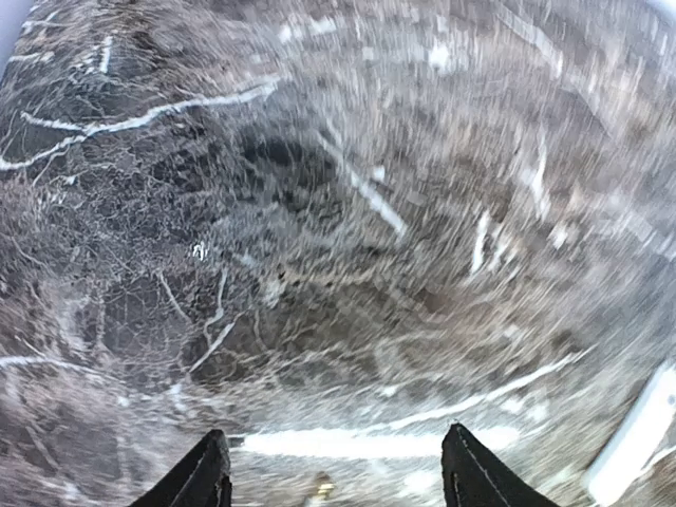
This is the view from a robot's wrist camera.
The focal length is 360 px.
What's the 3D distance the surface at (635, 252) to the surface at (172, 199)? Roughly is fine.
My estimate is 373 mm.
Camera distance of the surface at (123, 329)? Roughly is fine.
Maybe 211 mm.
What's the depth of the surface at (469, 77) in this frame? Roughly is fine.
I'd estimate 239 mm.
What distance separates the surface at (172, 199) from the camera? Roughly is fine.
The camera is 219 mm from the surface at (172, 199).
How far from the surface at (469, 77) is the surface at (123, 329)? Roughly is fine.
~307 mm
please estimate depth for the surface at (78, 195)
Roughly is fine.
Close to 215 mm.
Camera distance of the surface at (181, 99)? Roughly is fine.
Somewhere near 224 mm.
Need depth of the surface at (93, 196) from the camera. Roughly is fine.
Roughly 216 mm.
